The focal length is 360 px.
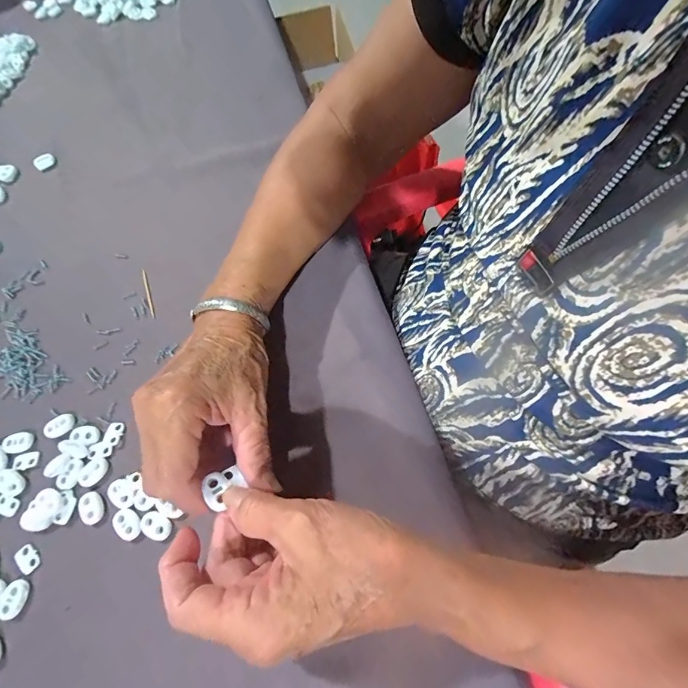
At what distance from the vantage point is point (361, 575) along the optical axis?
0.15 m

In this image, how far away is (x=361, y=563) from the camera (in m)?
0.16

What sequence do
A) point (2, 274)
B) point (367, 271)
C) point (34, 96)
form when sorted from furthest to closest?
point (34, 96) → point (2, 274) → point (367, 271)

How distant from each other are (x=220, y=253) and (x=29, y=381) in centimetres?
28.4

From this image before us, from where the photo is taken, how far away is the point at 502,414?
0.26m

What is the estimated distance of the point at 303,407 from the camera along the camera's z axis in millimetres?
296

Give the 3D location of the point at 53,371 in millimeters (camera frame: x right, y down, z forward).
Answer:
(-250, 24, 310)

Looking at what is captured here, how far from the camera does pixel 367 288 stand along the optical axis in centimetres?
31.6

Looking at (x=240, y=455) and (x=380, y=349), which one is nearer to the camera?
(x=240, y=455)

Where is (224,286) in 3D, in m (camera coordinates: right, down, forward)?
(-0.084, -0.040, 0.254)

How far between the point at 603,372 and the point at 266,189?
0.864ft

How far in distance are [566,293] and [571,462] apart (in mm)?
124

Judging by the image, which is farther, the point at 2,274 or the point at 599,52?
the point at 2,274

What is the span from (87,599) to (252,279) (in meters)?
0.60

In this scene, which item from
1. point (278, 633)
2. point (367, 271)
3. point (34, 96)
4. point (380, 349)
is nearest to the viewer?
point (278, 633)

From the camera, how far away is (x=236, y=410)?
0.22 metres

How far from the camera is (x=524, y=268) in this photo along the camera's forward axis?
0.679 ft

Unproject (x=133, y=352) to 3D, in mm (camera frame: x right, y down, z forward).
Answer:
(-181, 7, 310)

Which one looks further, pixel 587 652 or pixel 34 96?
pixel 34 96

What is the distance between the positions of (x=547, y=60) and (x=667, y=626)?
0.912 ft

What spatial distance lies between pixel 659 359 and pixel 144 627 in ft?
2.41

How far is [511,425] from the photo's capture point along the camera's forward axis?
25.3 cm

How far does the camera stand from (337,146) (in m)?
0.29
